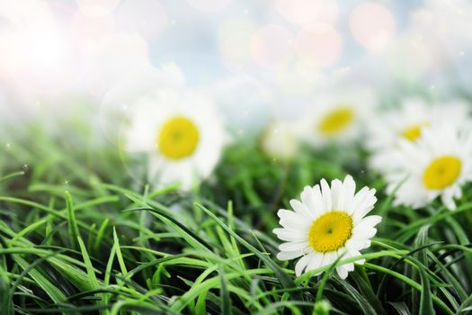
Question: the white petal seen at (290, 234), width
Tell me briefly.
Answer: The real-world width of the white petal seen at (290, 234) is close to 0.5 cm.

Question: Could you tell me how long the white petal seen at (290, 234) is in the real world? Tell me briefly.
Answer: Measured along its longest side, the white petal seen at (290, 234) is about 1.6 cm.

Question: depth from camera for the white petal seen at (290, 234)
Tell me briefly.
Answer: The camera sees the white petal seen at (290, 234) at a depth of 40.8 cm.

